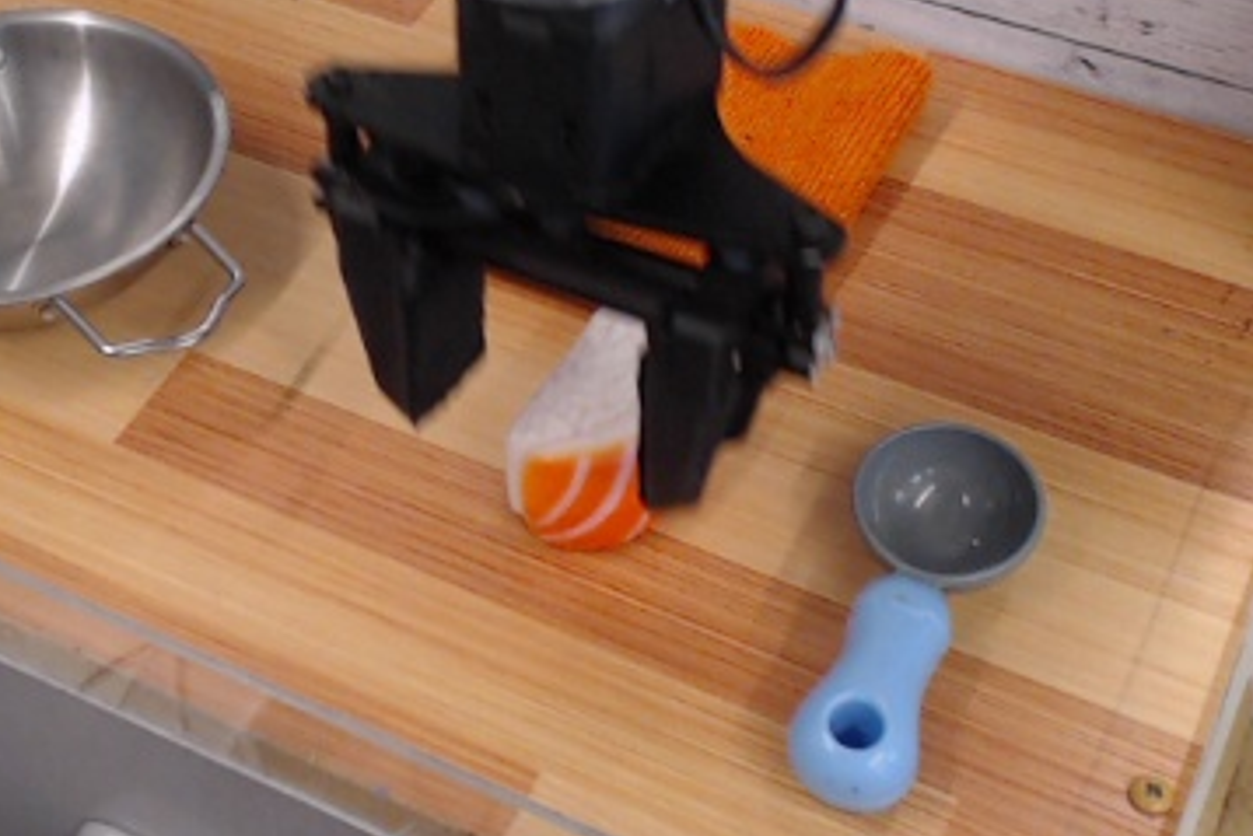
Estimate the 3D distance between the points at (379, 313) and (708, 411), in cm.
6.8
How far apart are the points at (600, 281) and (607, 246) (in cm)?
0.7
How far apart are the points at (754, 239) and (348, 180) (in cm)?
8.0
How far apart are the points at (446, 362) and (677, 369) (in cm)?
6.7
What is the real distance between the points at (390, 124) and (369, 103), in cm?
0.8
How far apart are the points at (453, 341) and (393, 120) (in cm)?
5.7
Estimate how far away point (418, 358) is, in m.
0.402
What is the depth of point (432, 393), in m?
0.413
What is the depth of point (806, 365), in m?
0.356
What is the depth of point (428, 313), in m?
0.400
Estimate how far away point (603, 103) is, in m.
0.340
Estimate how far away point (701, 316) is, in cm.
35.4
